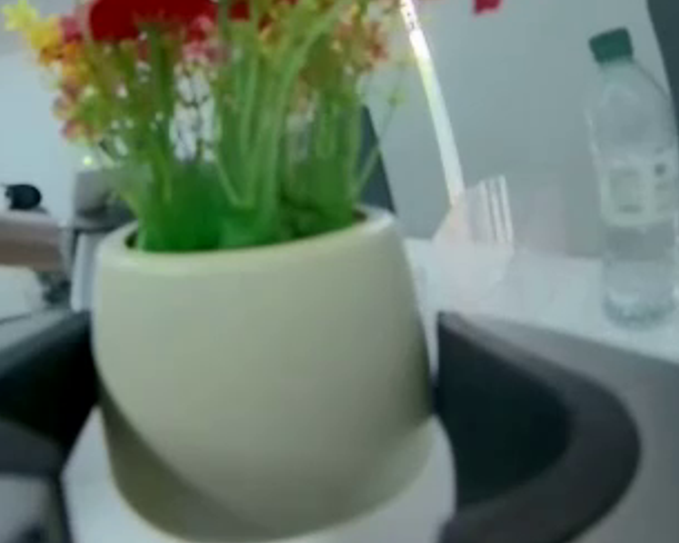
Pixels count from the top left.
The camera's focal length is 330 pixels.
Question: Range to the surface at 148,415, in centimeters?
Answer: 6.7cm

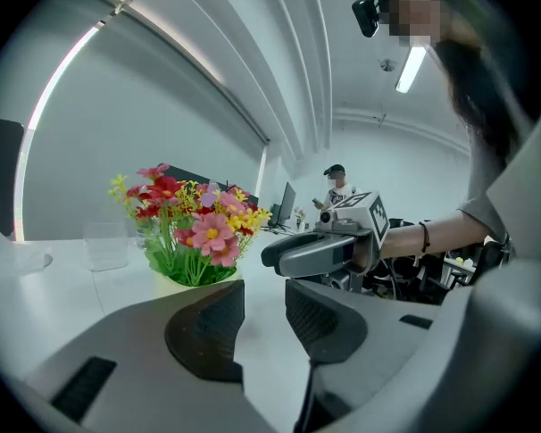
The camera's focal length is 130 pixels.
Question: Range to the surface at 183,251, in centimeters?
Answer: 11.9cm

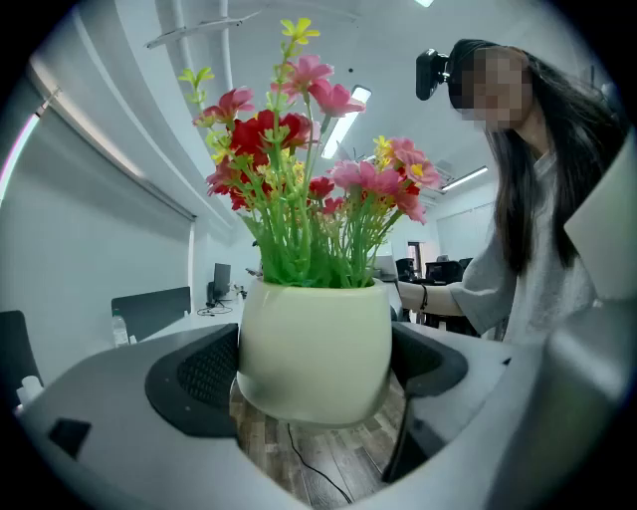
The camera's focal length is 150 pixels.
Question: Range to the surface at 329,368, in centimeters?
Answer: 6.4cm

